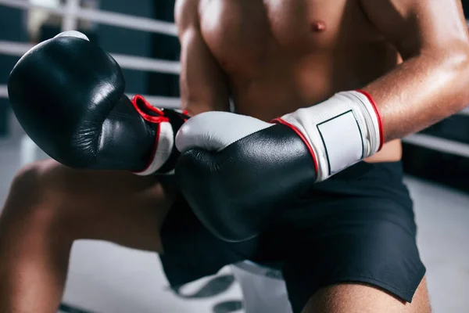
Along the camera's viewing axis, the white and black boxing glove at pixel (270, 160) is 81 centimetres out.
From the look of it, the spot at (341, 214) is 95 centimetres from the camera.
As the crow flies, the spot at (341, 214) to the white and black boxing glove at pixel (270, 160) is 20 centimetres.
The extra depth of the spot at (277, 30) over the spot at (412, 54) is 15 centimetres.
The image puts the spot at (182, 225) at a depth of 100 centimetres.
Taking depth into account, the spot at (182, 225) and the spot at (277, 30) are 36 centimetres apart.
